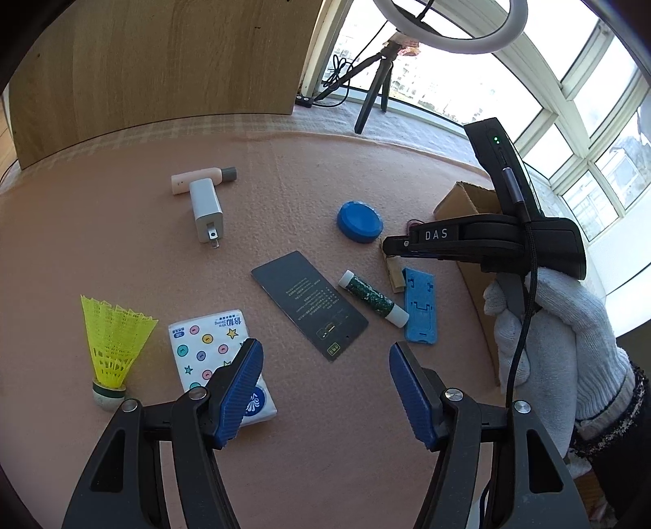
Measuring in pixels up from the bottom edge of the photo, is the blue lid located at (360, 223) at a greater height than the yellow shuttlecock?
Options: no | yes
yes
In a y-up frame laid over the photo, is the y component of the offset vector from the blue lid toward the dark card located at (320, 311) positive or negative?
Options: negative | positive
negative
Which way would you flick the dark card located at (320, 311), right or left from the camera's view, to widen its gap to the yellow shuttlecock?
Options: right | left
right
In a Ken Burns effect going from the dark card located at (320, 311) to the yellow shuttlecock, does the view drift right or left?
Options: right | left
left
Should a rope on the cardboard box located at (466, 199) be pulled rightwards to centre it in the frame?
Options: no | yes
no
At a constant speed, which of the dark card located at (320, 311) or the yellow shuttlecock would the camera reach sooner if heading straight for it?
Options: the yellow shuttlecock | the dark card
the yellow shuttlecock
